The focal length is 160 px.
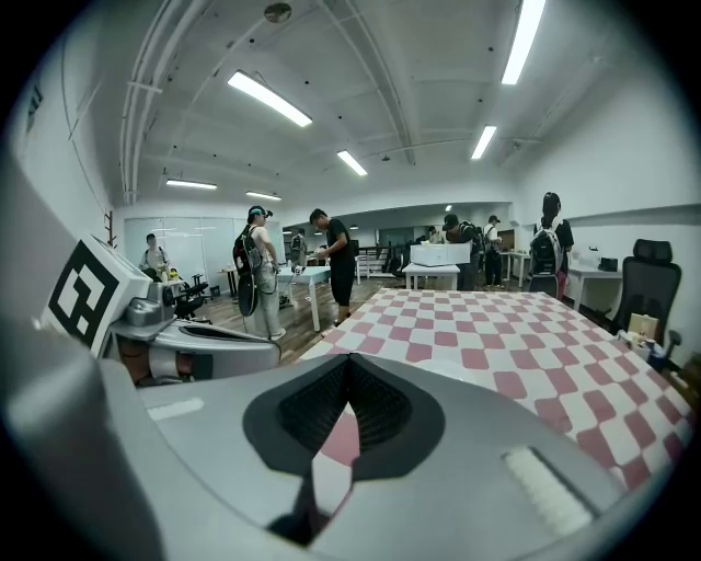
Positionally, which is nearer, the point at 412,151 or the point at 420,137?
the point at 420,137

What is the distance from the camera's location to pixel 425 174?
4095 mm

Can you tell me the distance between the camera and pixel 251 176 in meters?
4.551

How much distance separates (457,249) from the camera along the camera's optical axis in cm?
181.1

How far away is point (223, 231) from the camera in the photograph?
4.534 meters

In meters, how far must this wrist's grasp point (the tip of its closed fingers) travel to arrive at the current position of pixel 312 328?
2.242

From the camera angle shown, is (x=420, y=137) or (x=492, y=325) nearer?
(x=492, y=325)

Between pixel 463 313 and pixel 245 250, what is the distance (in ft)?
6.222

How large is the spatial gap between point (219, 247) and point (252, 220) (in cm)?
405.6

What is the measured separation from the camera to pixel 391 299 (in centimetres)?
84.8

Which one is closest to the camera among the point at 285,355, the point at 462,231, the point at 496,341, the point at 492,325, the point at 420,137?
the point at 496,341

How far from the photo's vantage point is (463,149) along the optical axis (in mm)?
3147

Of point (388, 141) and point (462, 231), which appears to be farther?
point (388, 141)

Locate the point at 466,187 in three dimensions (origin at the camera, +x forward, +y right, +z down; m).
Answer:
(3.752, 3.202, -2.435)

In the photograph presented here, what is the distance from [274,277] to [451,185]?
4.960 metres

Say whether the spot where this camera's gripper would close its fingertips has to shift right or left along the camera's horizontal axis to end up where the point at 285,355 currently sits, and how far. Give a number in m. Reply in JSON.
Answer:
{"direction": "left", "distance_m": 0.678}

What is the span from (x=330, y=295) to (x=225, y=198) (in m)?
4.798

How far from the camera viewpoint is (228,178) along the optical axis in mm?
4278

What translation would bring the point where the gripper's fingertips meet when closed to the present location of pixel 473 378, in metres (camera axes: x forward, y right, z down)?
(0.162, 0.266, 0.164)

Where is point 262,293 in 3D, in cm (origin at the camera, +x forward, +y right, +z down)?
(173.8, -99.8, 19.9)

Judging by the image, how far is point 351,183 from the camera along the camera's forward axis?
4.932 m

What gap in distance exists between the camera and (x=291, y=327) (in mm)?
2231

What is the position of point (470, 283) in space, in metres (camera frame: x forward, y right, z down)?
(1.987, 1.640, 0.106)

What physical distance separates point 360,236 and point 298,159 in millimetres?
3273

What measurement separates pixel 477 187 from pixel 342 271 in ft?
15.229

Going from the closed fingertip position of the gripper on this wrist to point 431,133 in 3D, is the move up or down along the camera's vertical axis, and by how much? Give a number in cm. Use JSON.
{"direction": "up", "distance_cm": 319.4}

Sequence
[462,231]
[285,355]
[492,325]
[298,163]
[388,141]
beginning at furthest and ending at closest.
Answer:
[298,163] > [388,141] > [462,231] > [285,355] > [492,325]
